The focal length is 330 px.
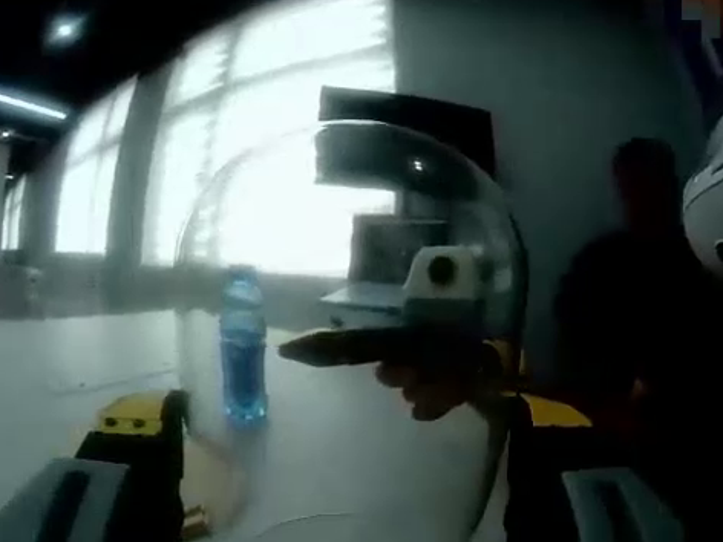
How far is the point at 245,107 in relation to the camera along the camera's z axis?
167.4 cm

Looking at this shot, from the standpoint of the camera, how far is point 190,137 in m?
1.831

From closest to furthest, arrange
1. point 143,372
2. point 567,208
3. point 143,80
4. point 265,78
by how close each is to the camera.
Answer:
1. point 143,372
2. point 567,208
3. point 265,78
4. point 143,80

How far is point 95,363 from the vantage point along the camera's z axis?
46.9 cm

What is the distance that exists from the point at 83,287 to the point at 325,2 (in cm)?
257.4

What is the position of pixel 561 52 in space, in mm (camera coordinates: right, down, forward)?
(928, -974, 1009)

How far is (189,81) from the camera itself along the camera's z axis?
191.7 cm

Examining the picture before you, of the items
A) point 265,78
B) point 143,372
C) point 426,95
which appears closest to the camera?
point 143,372

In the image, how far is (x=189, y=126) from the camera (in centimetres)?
185.0

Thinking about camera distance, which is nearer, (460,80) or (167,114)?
(460,80)

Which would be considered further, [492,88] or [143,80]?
[143,80]

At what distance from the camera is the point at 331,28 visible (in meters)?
1.502

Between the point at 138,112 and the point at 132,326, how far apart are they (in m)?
2.417

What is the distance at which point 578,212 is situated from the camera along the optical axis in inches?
39.13

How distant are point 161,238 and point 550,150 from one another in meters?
2.232

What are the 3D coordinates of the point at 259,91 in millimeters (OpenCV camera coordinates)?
(-597, -1071, 1648)

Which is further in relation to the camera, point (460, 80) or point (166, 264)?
point (166, 264)

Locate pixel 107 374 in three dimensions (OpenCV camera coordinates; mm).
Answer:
(-465, 197, 441)

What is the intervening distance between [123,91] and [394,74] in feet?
9.804

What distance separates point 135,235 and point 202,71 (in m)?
1.334

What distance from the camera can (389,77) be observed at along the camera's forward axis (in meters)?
1.356

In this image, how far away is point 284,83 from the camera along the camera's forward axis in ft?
5.201

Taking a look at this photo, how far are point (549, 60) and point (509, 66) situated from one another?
0.205m
